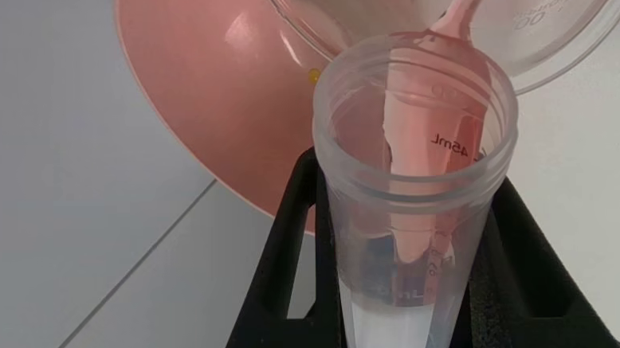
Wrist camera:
Q1. From the camera, how far is the spot at pixel (197, 94)?
1) 38 centimeters 2) 27 centimeters
A1. 2) 27 centimeters

Q2. Can you measure the spot at pixel (166, 298) to the spot at pixel (147, 287)?
1) 1 centimeter 2) 3 centimeters 3) 2 centimeters
A2. 2) 3 centimeters

Q3. Where along the depth axis is the spot at pixel (147, 287), counting from the camera?
1) 42 centimeters 2) 77 centimeters 3) 142 centimeters 4) 23 centimeters
A3. 1) 42 centimeters

Q4. What's the camera depth reading for the spot at pixel (111, 47)?
1) 8 centimeters 2) 4 centimeters 3) 31 centimeters 4) 16 centimeters
A4. 3) 31 centimeters

Q5. Is the spot at pixel (241, 126) nearer to the camera than the spot at pixel (225, 276), or the other way round?
1) the spot at pixel (225, 276) 2) the spot at pixel (241, 126)
A5. 2) the spot at pixel (241, 126)

Q6. Let me know the depth of the spot at pixel (408, 193).
1) 9 centimeters 2) 18 centimeters
A6. 1) 9 centimeters

